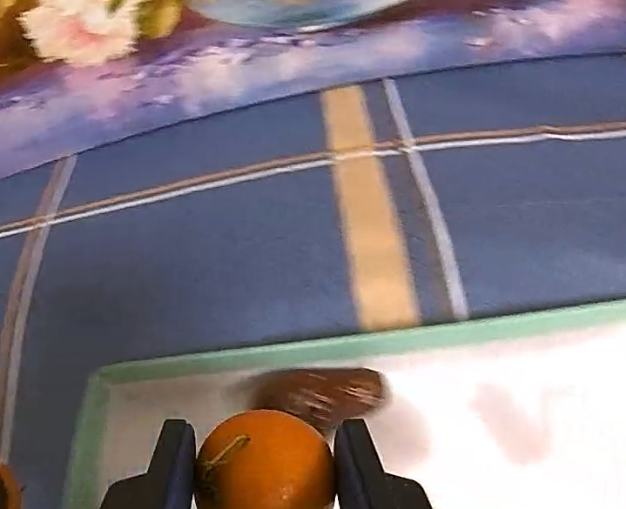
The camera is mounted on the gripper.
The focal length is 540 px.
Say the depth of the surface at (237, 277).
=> Approx. 27.2 cm.
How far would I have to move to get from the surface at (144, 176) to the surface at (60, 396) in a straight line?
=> Approx. 15.6 cm.
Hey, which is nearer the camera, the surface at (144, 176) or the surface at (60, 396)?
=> The surface at (60, 396).
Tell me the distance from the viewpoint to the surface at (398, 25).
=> Approx. 32.8 cm.
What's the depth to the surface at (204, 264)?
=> Approx. 28.3 cm.
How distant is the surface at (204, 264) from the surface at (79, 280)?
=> Approx. 8.1 cm.
